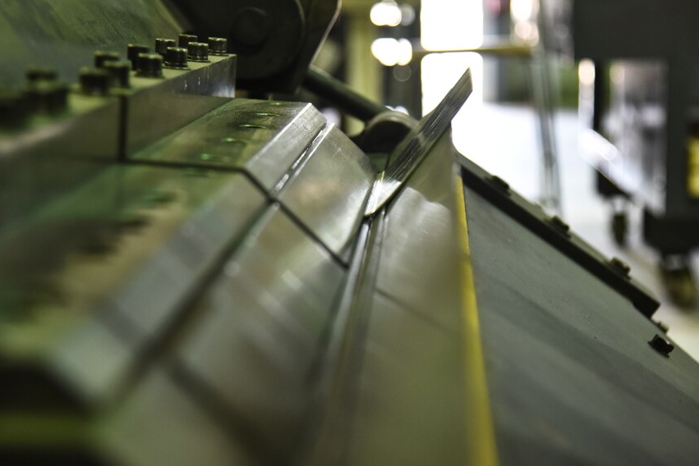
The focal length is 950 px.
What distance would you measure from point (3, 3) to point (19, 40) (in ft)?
0.17

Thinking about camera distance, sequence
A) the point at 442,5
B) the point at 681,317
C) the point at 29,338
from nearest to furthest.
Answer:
1. the point at 29,338
2. the point at 681,317
3. the point at 442,5

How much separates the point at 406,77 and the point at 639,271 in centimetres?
162

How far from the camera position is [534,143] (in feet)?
21.8

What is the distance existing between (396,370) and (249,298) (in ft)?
0.31

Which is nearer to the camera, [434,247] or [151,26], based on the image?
[434,247]

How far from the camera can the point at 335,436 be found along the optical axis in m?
0.50

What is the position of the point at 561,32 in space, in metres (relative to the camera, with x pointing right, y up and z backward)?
(0.87, 0.82, -3.91)

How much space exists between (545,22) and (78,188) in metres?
3.16

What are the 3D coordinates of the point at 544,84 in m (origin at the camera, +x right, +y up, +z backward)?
(0.77, 0.58, -3.75)

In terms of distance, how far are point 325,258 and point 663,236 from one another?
2.33 meters

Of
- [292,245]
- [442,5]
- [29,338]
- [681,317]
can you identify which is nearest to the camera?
[29,338]

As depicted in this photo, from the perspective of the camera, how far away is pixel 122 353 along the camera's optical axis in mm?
386

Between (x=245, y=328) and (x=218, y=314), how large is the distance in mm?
19

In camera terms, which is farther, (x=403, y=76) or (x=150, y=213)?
(x=403, y=76)

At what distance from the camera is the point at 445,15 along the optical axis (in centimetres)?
1014

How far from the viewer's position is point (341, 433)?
502mm

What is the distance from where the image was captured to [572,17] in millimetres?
2837

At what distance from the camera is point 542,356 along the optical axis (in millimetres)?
756

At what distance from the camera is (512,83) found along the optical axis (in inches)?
379

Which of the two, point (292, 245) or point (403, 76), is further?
point (403, 76)

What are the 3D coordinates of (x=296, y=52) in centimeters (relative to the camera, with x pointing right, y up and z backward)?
(-7, 24, -124)

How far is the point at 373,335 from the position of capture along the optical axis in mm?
592
